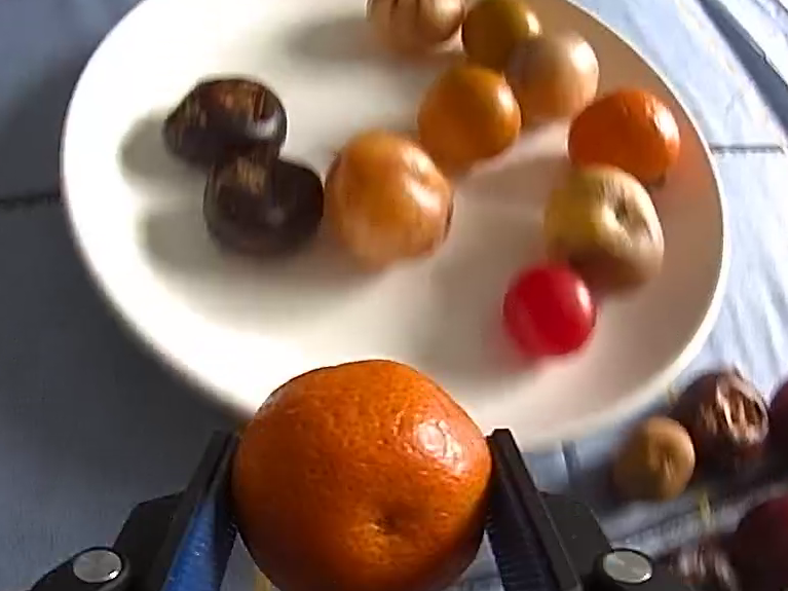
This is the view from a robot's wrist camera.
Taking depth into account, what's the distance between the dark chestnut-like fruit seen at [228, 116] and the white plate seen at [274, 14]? About 0.089 m, straight-line.
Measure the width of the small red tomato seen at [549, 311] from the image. I'd put it at 0.030 m.
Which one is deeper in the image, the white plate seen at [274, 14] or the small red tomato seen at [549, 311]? The white plate.
